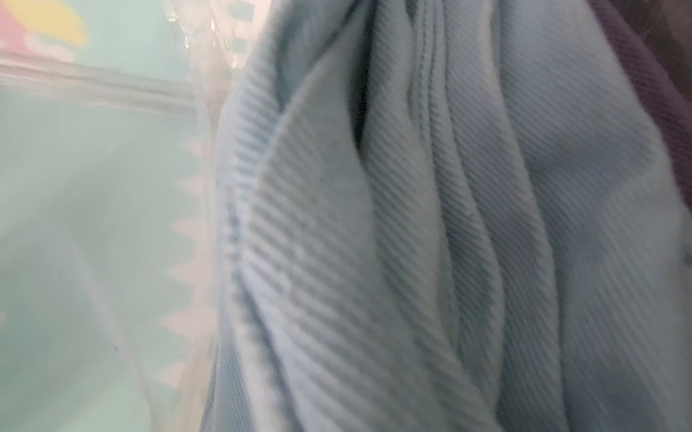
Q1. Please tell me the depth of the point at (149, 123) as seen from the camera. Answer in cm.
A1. 67.3 cm, roughly.

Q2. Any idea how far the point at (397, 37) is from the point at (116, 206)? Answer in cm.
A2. The distance is about 61.5 cm.

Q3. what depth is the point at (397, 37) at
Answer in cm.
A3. 8.7 cm from the camera.

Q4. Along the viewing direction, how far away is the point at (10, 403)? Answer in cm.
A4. That's 52.2 cm.

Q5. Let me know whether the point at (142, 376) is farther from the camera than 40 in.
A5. no

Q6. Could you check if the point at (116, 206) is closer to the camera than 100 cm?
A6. yes

